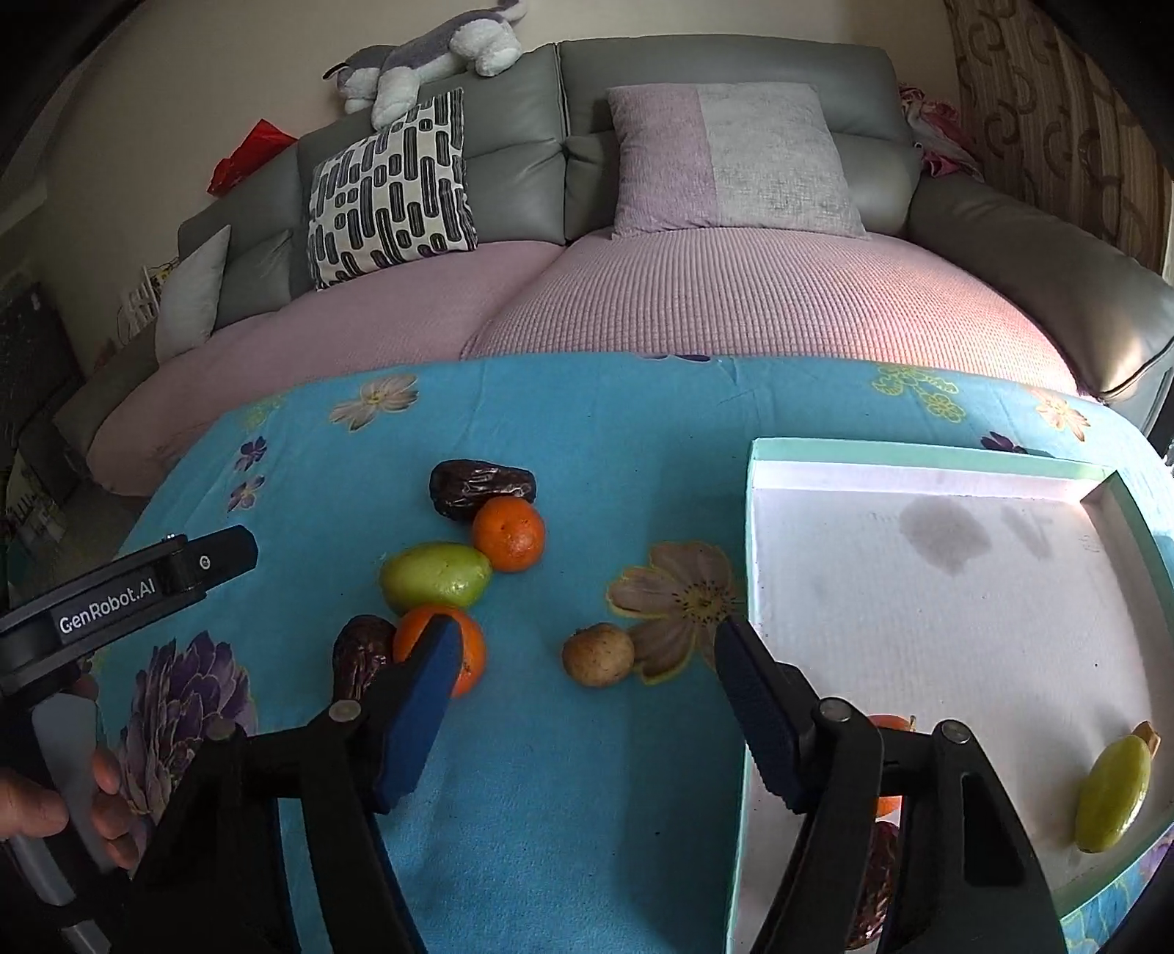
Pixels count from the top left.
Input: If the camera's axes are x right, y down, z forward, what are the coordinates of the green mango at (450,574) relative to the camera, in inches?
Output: (-2.3, 1.2, 7.4)
